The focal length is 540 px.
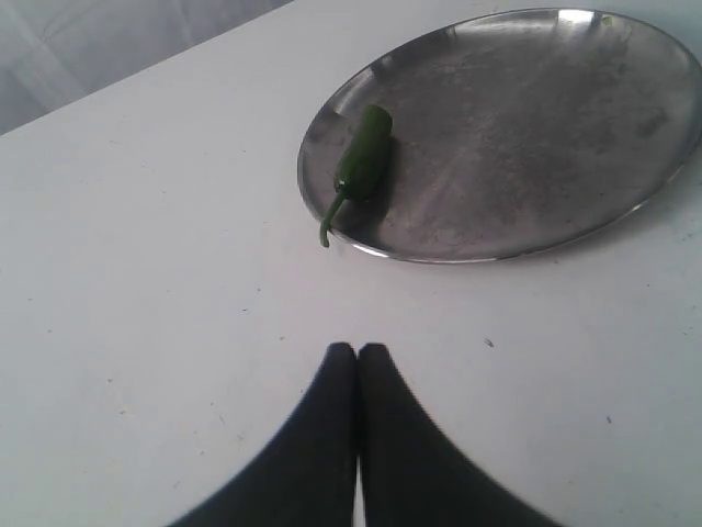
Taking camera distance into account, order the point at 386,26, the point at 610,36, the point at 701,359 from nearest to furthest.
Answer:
the point at 701,359 < the point at 610,36 < the point at 386,26

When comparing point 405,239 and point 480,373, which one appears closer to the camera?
point 480,373

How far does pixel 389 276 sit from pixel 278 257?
76mm

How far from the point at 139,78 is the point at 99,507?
0.52 m

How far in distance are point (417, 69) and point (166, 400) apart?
12.03 inches

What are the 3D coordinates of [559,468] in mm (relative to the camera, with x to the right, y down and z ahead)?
(74, 81, 192)

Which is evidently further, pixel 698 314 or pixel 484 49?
pixel 484 49

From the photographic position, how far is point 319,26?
22.71 inches

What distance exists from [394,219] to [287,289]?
7.4 centimetres

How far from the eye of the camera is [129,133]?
1.734ft

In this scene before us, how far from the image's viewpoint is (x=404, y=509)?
0.06m

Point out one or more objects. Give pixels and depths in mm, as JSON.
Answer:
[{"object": "plate", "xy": [525, 144], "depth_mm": 325}, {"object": "chili", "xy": [361, 165], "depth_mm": 330}]

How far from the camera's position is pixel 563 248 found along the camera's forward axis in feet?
0.86

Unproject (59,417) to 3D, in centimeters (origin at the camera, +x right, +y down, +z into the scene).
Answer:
(-15.1, 9.3, 28.4)

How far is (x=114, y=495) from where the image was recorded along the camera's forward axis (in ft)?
0.79

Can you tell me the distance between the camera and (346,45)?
1.696ft

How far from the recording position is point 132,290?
0.34 meters

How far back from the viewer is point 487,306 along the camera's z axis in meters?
0.25
